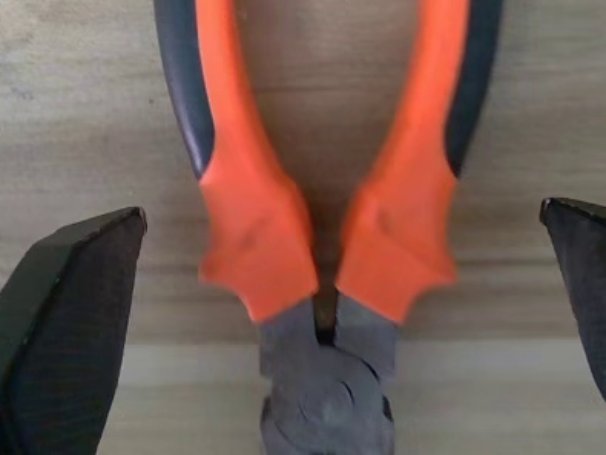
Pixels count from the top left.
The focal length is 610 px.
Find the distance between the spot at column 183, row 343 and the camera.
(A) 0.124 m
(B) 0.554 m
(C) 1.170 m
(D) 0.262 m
(A) 0.124 m
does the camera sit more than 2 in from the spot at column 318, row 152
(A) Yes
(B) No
(A) Yes
